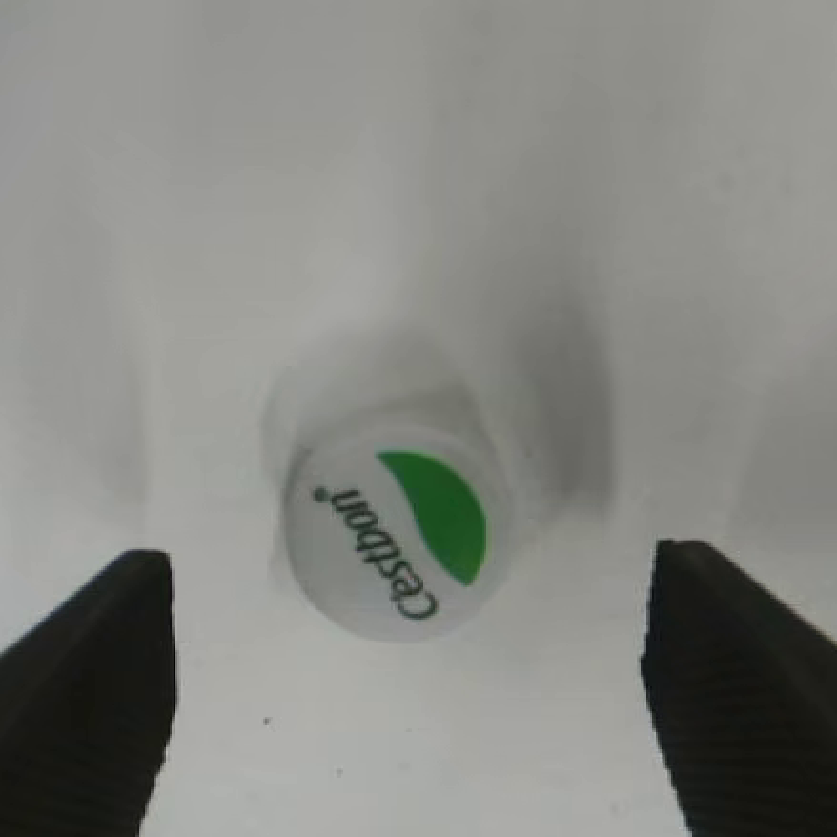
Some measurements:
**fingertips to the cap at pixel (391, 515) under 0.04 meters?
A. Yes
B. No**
A

